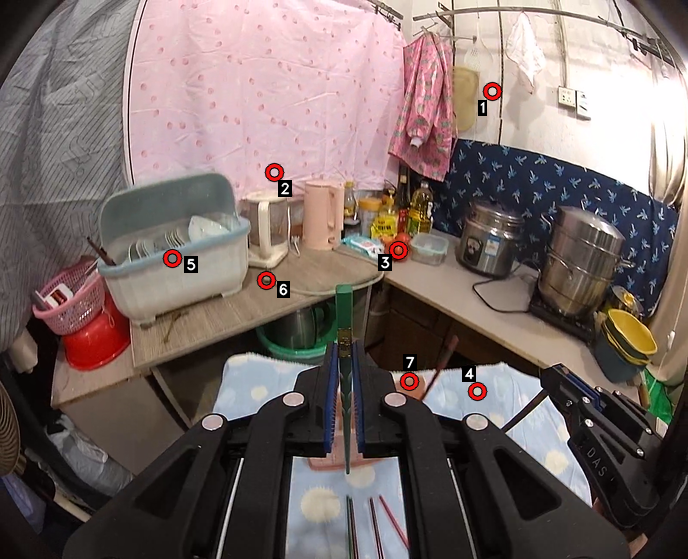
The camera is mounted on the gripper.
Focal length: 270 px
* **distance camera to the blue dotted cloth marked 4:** 47.6 cm
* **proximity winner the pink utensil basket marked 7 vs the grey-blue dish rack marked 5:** the pink utensil basket
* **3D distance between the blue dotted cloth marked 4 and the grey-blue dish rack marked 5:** 71.9 cm
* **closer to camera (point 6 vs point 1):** point 6
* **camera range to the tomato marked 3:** 97.9 cm
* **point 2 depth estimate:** 86.4 cm
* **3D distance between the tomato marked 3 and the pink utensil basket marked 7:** 67.5 cm
